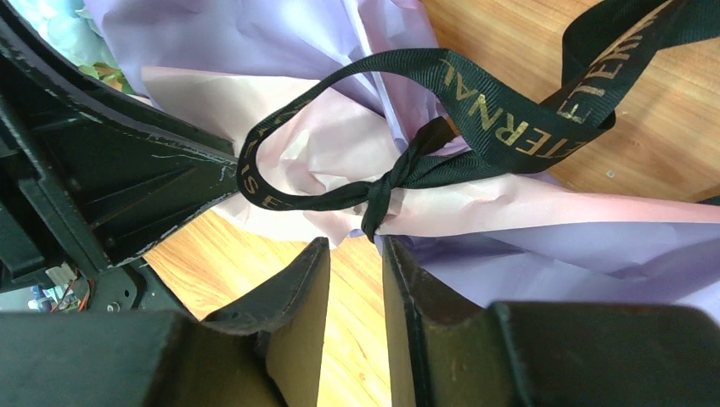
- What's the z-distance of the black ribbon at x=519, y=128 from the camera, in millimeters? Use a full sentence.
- The depth of the black ribbon at x=519, y=128 is 115 mm.
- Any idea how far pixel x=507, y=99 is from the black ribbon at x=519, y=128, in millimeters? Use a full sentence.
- Going straight from pixel x=507, y=99 to the black ribbon at x=519, y=128 covers 10 mm.
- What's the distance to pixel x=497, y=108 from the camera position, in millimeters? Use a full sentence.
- The distance from the camera to pixel x=497, y=108 is 114 mm.
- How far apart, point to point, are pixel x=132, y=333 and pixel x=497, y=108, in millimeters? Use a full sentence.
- A straight line from pixel x=132, y=333 to pixel x=497, y=108 would be 112 mm long.
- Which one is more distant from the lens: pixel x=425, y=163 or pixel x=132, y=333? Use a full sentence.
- Of the pair pixel x=425, y=163 and pixel x=132, y=333, the one farther out is pixel x=425, y=163.
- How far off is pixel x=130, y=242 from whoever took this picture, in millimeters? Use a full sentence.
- The estimated depth of pixel x=130, y=242 from the camera is 159 mm.
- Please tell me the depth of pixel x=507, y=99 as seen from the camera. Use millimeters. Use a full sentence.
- Pixel x=507, y=99 sits 111 mm from the camera.
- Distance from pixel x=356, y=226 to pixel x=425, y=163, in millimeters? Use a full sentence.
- As the crow flies, pixel x=425, y=163 to pixel x=356, y=226 is 53 mm.
